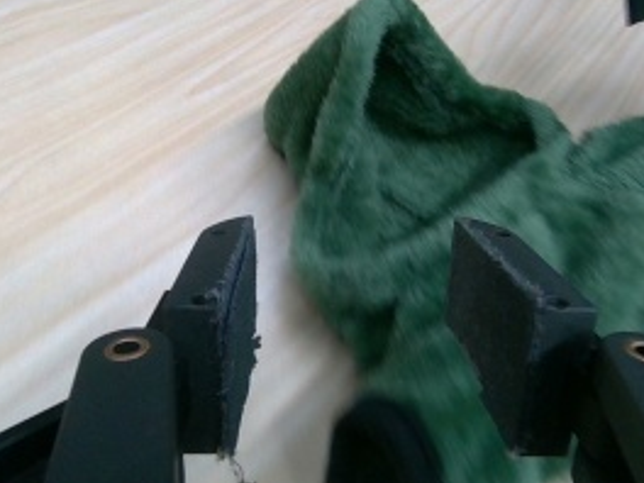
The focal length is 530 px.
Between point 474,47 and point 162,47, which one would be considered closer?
point 162,47

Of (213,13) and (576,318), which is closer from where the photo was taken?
(576,318)

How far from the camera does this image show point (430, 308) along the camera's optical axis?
142mm

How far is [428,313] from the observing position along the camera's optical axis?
0.14 m

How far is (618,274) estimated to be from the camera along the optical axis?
0.15 metres

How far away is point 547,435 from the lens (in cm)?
7.6

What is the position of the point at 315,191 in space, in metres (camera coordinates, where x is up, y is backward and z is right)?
(0.017, -0.176, -0.002)

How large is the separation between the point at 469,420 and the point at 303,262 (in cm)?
7.6

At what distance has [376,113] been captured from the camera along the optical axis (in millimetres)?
217

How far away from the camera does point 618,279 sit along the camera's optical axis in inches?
5.88

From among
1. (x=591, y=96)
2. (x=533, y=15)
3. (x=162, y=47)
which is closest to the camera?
(x=162, y=47)

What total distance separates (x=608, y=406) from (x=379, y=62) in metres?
0.16

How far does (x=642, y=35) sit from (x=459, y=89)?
0.732 ft

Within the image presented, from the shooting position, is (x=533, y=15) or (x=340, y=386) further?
(x=533, y=15)

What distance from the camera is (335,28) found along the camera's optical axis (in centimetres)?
17.8

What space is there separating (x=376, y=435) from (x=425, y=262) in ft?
0.22

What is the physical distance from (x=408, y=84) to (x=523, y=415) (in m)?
0.16

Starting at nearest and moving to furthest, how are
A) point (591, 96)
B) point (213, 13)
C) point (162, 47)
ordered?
1. point (162, 47)
2. point (213, 13)
3. point (591, 96)

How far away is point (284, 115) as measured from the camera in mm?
208

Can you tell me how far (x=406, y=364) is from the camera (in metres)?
0.13

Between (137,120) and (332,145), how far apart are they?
3.76 inches

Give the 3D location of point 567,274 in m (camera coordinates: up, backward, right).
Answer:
(-0.010, -0.157, 0.072)

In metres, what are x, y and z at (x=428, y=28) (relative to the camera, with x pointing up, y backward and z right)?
(0.077, -0.189, 0.038)
